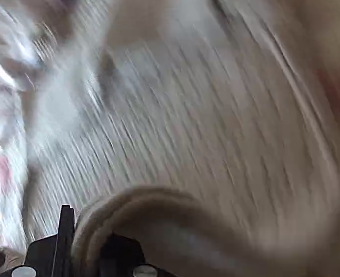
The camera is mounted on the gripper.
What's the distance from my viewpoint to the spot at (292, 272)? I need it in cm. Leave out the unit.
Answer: 16
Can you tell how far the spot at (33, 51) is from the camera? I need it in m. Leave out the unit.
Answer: 0.43
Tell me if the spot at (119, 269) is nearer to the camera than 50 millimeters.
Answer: No
